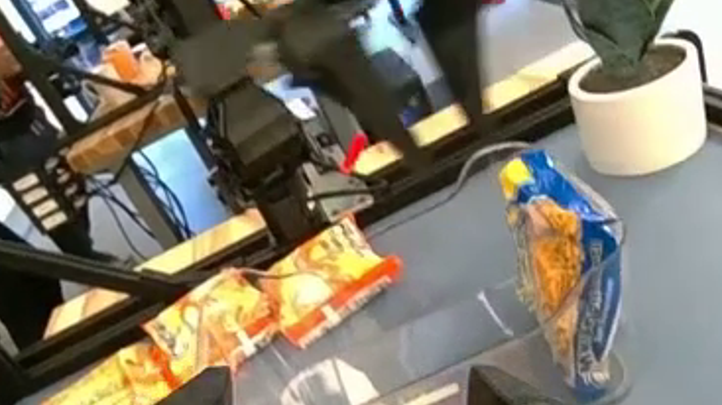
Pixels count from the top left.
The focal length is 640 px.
**Question:** In which horizontal direction must the blue Maruchan noodle packet @ 565,223 be translated to be centred in the frame?
[A] left
[B] right
**Answer:** A

**Question:** Which way, left or right, should the orange packet @ 333,274 be dragged across the image to reach the blue Maruchan noodle packet @ 565,223?
[A] right
[B] left
**Answer:** A

**Question:** Is the blue Maruchan noodle packet @ 565,223 supposed to come closer to the camera or go farther from the camera to get to the orange packet @ 333,274?
[A] closer
[B] farther
**Answer:** B

